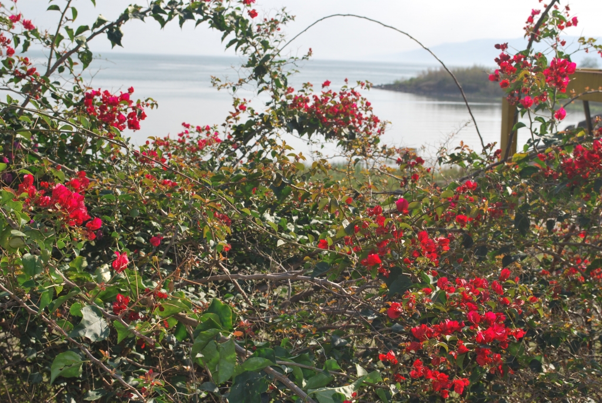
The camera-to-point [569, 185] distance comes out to 2.20 m.
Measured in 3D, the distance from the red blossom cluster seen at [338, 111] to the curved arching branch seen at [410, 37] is 0.53 m.
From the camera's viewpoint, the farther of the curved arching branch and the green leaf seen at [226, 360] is the curved arching branch.
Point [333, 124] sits 3.12 m from the camera.
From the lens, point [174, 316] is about 1.69 m away.
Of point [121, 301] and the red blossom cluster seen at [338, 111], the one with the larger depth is the red blossom cluster seen at [338, 111].
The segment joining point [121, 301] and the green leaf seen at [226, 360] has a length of 0.33 m.
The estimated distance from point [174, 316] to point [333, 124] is 1.64 m.
